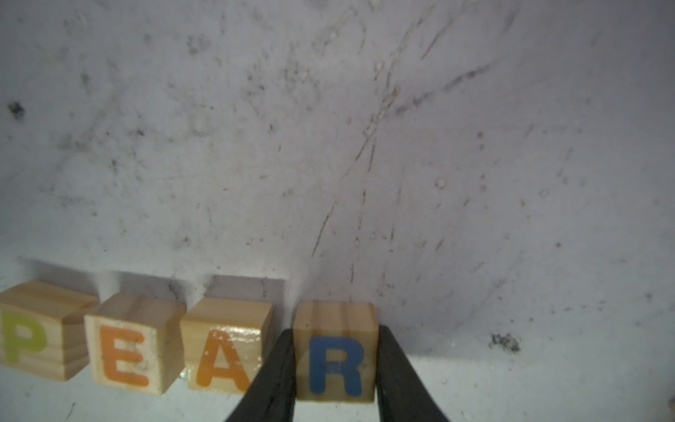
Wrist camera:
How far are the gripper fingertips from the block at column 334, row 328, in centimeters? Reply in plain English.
The Euclidean distance from the gripper fingertips to the block at column 334, row 328 is 1.6 cm.
